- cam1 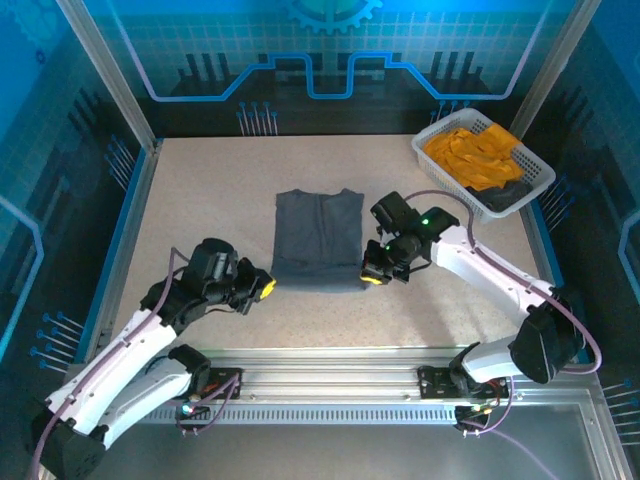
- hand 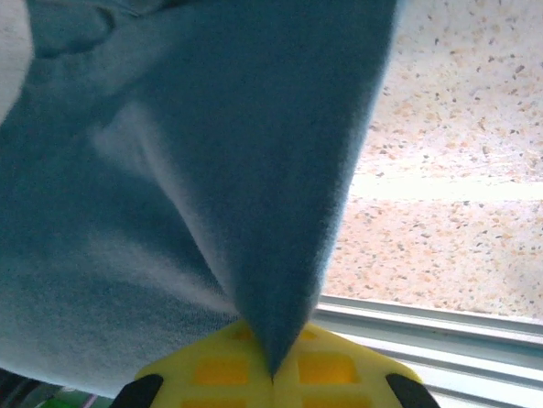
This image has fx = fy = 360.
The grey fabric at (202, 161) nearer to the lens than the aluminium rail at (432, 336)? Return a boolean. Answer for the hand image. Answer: True
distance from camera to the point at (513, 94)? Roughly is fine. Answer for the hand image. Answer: 16 cm.
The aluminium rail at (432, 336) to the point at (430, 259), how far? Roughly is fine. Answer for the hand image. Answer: 7 cm.
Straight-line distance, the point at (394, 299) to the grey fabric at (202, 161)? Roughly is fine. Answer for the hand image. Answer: 17 cm.
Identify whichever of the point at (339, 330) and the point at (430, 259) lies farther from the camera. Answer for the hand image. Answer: The point at (339, 330).
